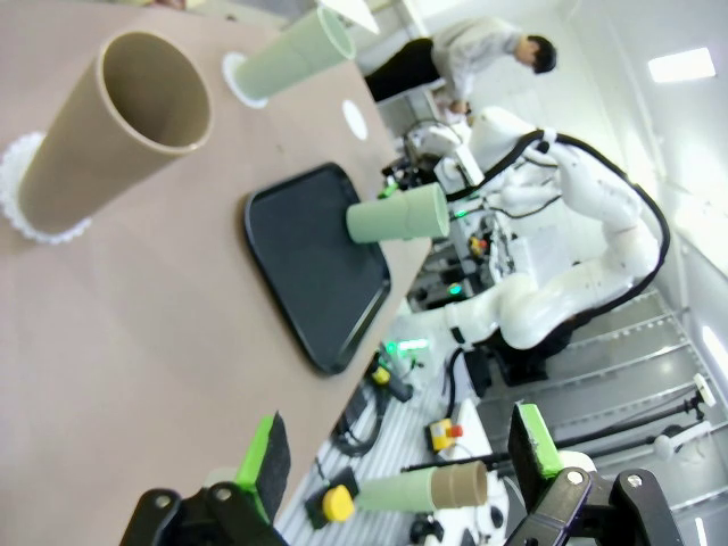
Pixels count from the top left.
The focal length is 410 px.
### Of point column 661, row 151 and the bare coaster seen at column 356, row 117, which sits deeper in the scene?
point column 661, row 151

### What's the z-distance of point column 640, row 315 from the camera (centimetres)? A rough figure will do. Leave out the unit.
380

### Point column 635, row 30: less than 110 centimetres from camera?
No.

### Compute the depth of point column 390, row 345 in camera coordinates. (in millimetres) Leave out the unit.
1049

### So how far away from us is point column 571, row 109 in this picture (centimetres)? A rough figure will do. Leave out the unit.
422

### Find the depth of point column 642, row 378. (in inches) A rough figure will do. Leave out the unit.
127

